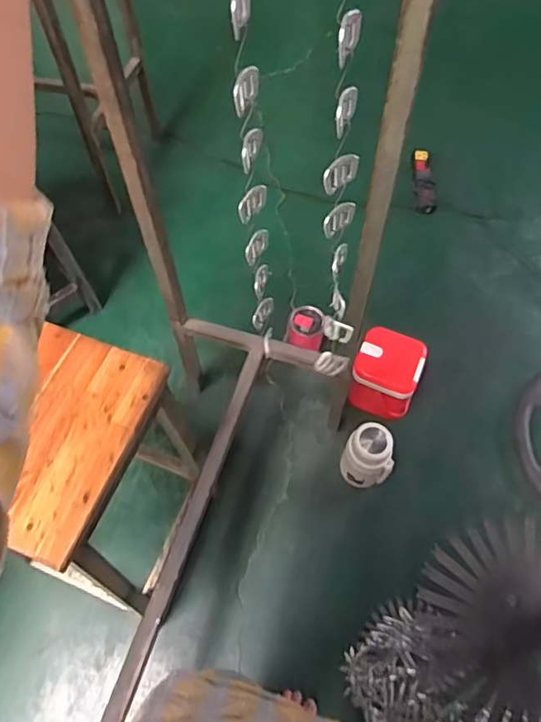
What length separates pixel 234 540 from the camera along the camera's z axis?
132.3cm

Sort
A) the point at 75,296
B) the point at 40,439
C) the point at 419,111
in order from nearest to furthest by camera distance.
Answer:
the point at 40,439 → the point at 75,296 → the point at 419,111

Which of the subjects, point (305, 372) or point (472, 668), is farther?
point (305, 372)

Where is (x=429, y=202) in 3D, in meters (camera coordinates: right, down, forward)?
(0.548, -0.549, 1.868)

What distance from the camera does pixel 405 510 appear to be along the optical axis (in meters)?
1.349

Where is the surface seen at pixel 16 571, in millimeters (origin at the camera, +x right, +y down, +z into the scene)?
(-524, 426, 1230)

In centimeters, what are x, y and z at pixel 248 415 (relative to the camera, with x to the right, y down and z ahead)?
(-5.4, 13.0, 145.3)

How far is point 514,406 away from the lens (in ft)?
4.780

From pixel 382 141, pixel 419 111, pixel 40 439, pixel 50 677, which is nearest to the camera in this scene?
pixel 382 141

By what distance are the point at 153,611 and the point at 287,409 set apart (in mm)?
625

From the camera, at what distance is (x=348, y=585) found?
1228mm

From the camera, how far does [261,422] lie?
1.434 meters

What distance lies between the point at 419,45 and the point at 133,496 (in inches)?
45.43

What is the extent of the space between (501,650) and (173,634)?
2.832 feet

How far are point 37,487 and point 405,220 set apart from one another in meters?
1.203

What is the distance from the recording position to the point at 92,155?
154.8 centimetres

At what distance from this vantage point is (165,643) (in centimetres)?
123.1

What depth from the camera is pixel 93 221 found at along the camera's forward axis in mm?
1731

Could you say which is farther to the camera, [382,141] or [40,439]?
[40,439]

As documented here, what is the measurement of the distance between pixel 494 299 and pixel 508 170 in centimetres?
74.0

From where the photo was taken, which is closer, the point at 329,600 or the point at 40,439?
the point at 40,439

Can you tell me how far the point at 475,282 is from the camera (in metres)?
1.576

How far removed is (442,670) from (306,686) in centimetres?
72.2
